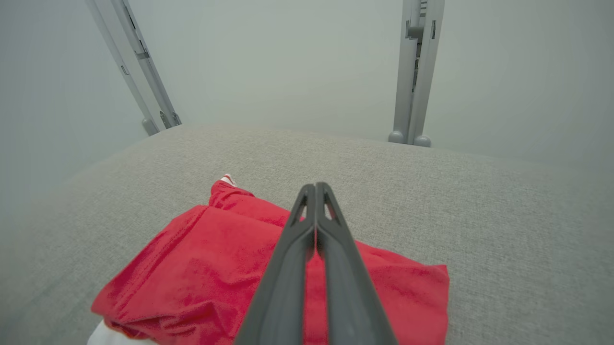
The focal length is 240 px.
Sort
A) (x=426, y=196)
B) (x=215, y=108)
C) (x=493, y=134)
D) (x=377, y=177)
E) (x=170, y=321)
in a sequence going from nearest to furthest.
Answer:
1. (x=170, y=321)
2. (x=426, y=196)
3. (x=377, y=177)
4. (x=493, y=134)
5. (x=215, y=108)

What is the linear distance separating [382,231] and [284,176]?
5.67 inches

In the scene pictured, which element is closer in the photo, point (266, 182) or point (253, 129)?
point (266, 182)

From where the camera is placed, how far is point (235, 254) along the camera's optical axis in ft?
0.580

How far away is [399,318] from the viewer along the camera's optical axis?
0.127m

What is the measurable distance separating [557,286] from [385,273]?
5.32 inches

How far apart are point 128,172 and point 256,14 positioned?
554 millimetres

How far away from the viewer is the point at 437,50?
1.667ft

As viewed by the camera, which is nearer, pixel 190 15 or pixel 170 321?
pixel 170 321

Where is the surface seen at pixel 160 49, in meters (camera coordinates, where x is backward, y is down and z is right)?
(-0.930, -0.491, -0.587)

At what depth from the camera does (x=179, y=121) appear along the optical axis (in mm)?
1129

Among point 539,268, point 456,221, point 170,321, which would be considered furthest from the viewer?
point 456,221

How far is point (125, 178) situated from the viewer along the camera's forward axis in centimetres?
36.9

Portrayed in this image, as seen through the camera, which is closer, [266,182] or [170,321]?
[170,321]

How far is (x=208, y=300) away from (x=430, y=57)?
0.608 m

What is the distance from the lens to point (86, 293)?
0.213 metres

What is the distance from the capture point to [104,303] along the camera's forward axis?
0.144 meters

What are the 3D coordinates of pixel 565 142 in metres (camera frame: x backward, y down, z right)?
(-0.477, -0.062, 0.548)

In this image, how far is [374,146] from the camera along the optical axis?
371mm

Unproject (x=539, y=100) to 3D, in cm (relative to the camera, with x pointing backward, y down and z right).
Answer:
(-46.3, -14.6, 47.4)

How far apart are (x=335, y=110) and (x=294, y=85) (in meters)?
0.150

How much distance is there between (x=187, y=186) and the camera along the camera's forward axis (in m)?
0.323
